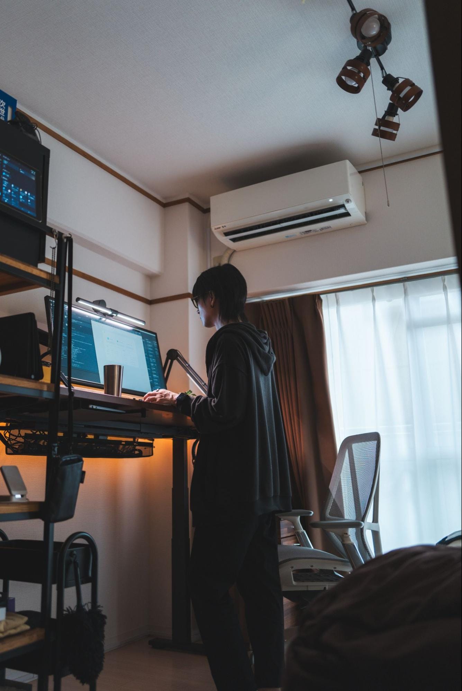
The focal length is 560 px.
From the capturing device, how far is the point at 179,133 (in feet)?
10.2

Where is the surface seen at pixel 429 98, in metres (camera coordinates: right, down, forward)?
(1.02, -1.27, 2.86)

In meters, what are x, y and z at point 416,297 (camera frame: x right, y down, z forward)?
(1.10, -0.29, 3.30)

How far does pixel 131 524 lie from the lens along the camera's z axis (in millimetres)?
3246

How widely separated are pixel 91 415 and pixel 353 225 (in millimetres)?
2012

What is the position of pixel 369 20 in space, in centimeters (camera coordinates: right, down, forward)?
(57, -133, 226)

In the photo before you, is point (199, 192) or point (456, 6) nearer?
point (456, 6)

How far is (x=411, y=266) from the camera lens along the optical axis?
3254 mm

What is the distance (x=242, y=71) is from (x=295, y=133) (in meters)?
0.61

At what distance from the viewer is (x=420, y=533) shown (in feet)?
10.0

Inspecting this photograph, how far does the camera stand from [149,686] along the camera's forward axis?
240cm

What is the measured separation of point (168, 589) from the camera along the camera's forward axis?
10.7 feet

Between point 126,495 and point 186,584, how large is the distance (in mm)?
651

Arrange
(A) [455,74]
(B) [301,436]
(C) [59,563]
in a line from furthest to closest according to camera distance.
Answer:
(B) [301,436]
(C) [59,563]
(A) [455,74]

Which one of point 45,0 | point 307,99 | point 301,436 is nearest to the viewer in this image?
point 45,0

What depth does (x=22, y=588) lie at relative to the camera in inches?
98.3

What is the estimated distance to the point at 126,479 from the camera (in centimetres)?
326

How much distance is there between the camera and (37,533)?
2637 millimetres

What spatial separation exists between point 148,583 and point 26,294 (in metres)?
1.84

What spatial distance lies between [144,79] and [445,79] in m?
2.32

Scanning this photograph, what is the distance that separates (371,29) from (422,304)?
5.08ft

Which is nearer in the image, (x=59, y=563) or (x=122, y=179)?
(x=59, y=563)
